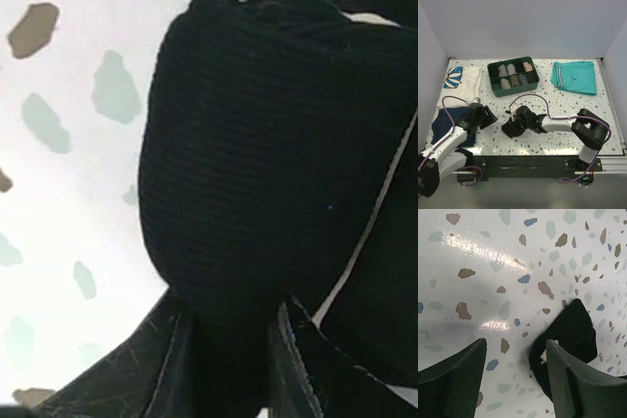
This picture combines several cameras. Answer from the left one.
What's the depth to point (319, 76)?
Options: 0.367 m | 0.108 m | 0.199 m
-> 0.108 m
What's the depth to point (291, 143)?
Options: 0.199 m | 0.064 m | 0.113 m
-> 0.113 m
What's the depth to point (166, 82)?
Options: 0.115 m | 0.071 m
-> 0.115 m
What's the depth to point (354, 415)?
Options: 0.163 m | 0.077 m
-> 0.077 m
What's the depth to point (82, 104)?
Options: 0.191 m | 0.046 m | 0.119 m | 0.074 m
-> 0.191 m
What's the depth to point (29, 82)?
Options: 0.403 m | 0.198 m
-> 0.198 m
